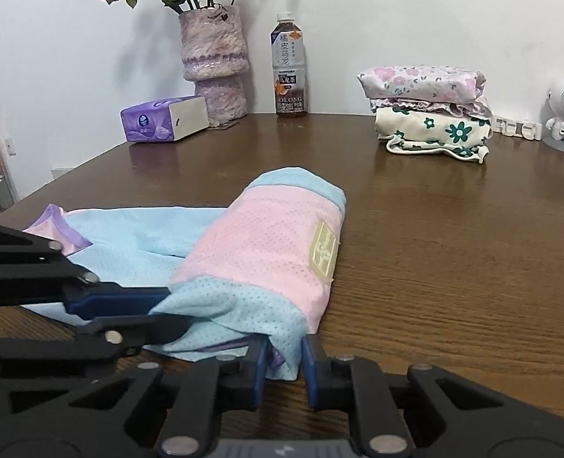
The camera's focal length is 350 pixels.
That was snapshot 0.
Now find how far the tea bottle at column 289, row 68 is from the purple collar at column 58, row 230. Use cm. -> 49.4 centimetres
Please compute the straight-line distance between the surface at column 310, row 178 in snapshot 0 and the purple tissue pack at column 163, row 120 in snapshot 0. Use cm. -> 40.9 centimetres
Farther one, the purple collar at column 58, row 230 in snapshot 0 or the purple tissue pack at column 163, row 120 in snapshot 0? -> the purple tissue pack
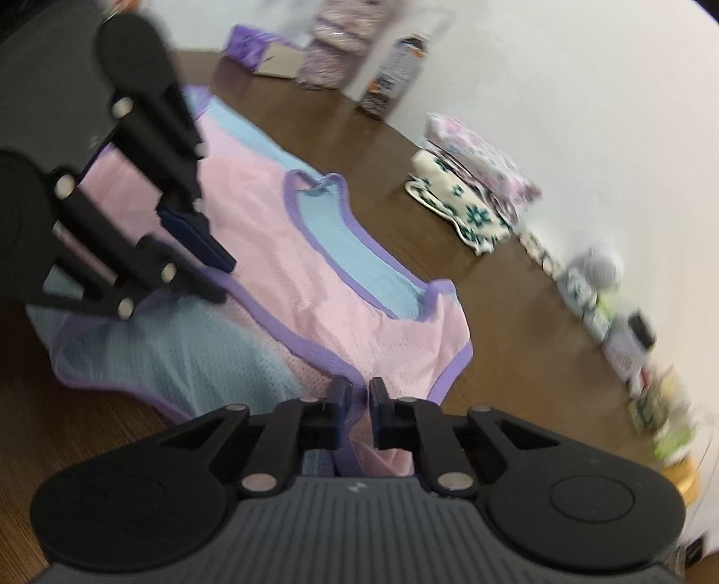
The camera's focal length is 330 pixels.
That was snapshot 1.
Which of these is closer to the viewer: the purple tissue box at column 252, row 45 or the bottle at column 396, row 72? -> the purple tissue box
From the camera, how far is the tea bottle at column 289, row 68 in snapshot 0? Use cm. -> 62.6 centimetres
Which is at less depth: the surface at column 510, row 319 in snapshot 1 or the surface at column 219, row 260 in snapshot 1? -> the surface at column 219, row 260 in snapshot 1
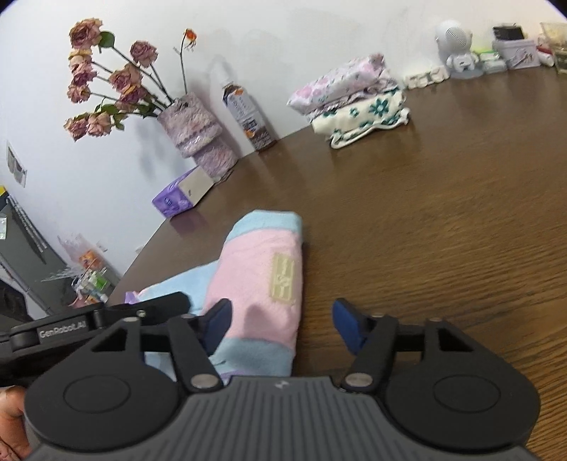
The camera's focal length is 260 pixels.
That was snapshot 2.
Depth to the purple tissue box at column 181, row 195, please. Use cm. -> 57.8 centimetres
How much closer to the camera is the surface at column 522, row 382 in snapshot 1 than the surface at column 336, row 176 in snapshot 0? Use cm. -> 9.2 centimetres
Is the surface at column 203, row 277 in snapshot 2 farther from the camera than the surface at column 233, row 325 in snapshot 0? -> yes
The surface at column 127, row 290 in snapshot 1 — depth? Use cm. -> 11.1 centimetres
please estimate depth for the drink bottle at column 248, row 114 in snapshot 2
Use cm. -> 59.3 centimetres
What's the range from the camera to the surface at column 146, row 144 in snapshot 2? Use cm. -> 82.5 centimetres
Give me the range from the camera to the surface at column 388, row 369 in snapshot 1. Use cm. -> 20.1 centimetres
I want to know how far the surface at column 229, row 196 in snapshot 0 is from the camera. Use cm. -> 35.9 centimetres
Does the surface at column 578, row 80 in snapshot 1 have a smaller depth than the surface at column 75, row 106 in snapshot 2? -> yes
